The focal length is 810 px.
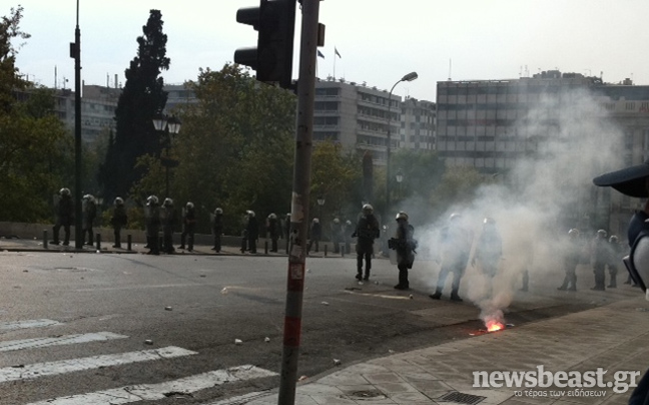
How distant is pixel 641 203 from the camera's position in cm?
397

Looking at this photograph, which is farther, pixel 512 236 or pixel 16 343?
pixel 512 236

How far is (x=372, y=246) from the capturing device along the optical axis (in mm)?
20422

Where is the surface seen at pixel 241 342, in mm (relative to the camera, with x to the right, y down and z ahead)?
(-1042, 1762, 10188)

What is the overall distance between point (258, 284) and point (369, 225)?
14.4 feet

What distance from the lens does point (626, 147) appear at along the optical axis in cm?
3033

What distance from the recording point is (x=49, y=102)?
72625 millimetres

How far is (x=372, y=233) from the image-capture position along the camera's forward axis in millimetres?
20438

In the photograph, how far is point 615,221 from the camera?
102ft

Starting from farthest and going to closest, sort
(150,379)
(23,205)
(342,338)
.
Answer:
1. (23,205)
2. (342,338)
3. (150,379)

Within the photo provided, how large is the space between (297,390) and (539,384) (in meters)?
2.54

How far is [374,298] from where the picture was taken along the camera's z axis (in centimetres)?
1630

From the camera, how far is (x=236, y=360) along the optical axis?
9.23 m

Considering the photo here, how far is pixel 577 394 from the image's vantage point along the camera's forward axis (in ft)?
25.7

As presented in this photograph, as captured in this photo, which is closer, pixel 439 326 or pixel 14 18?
pixel 439 326

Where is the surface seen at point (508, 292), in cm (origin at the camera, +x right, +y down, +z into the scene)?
(410, 200, 1802)

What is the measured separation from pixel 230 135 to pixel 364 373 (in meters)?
51.1

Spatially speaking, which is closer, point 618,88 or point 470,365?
point 470,365

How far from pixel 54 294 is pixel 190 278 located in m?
4.77

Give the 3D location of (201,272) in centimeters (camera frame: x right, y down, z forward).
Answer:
(-294, 167, 1936)

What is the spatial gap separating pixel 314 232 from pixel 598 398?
3932 cm

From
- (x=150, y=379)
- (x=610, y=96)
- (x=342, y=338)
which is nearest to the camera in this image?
(x=150, y=379)

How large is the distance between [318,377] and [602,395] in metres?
2.80
